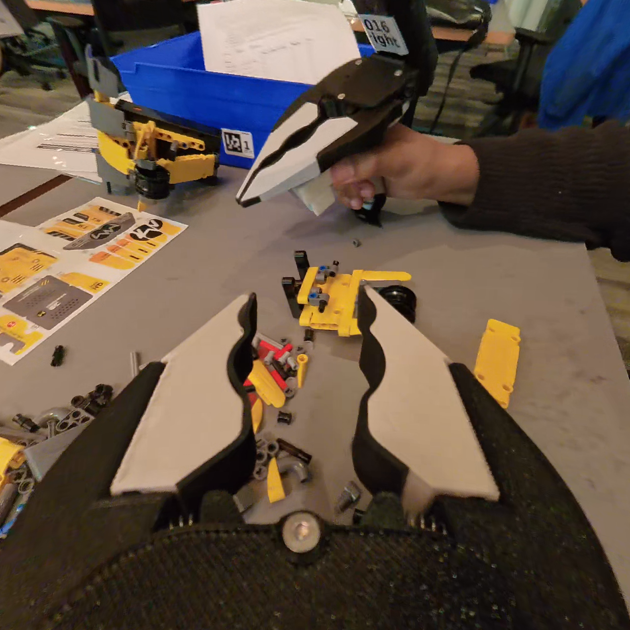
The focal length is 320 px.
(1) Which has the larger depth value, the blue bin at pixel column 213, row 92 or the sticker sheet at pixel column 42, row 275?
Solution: The blue bin.
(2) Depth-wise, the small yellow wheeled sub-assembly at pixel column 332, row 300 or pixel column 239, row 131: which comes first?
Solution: The small yellow wheeled sub-assembly at pixel column 332, row 300.
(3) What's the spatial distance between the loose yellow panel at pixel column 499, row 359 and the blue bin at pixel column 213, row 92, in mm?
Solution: 392 mm.
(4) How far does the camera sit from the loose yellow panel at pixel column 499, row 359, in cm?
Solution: 23.3 cm.
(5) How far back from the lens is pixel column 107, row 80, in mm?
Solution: 297 mm.
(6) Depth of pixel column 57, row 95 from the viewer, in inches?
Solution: 111.7 in.
